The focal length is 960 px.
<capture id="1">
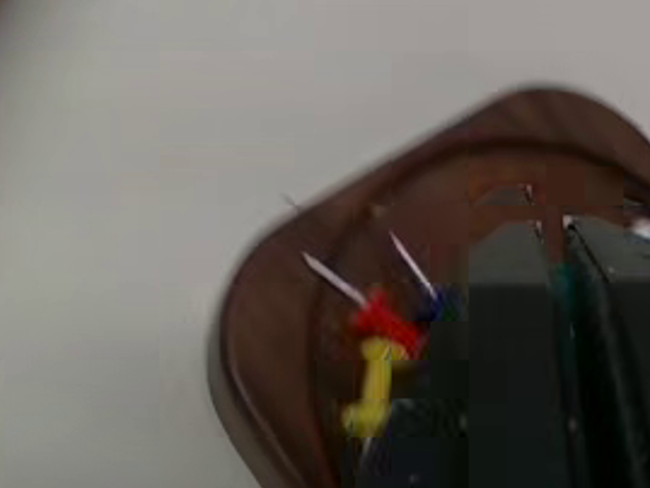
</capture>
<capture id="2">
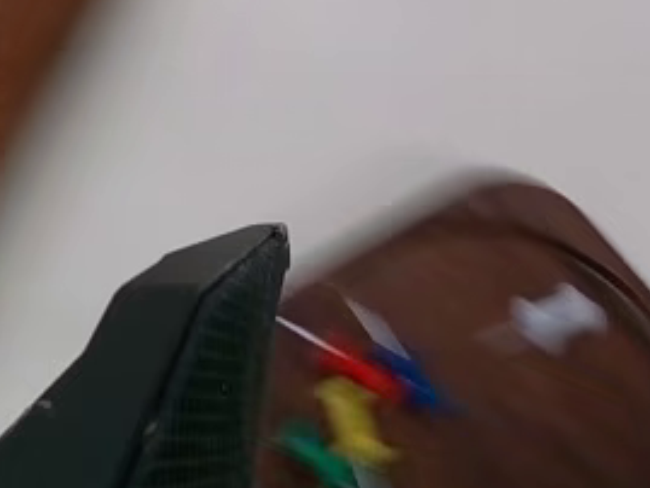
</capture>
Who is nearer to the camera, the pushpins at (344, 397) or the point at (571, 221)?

The pushpins at (344, 397) is closer to the camera.

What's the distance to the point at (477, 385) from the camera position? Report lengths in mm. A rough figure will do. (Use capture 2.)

Close to 173 mm.

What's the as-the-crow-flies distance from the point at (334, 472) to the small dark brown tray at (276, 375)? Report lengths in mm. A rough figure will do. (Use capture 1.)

I'd say 15 mm.

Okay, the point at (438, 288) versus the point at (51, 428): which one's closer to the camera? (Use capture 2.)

Looks like the point at (51, 428).

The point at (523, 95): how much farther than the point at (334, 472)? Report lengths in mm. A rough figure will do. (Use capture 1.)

By about 36 mm.

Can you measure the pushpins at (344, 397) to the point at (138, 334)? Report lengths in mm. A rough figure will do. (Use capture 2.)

Roughly 97 mm.

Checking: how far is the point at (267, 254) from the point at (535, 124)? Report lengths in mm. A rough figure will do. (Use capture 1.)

About 56 mm.

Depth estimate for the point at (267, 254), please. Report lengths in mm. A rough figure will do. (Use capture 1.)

About 141 mm from the camera.

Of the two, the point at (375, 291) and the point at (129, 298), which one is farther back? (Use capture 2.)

The point at (375, 291).

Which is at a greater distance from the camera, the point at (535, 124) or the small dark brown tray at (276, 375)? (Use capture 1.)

The point at (535, 124).

